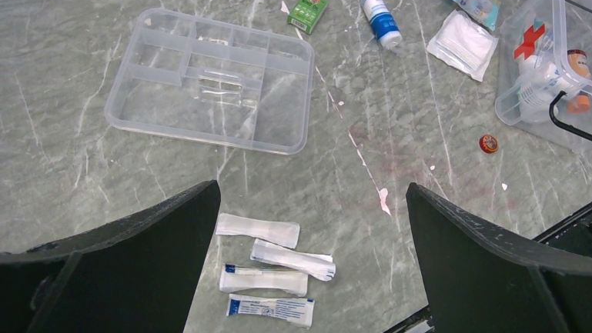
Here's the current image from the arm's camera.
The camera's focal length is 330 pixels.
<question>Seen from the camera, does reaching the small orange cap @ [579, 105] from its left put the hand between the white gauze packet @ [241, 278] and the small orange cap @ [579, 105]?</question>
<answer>yes</answer>
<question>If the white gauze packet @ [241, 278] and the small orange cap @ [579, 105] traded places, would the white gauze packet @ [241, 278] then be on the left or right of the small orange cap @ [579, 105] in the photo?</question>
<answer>right</answer>
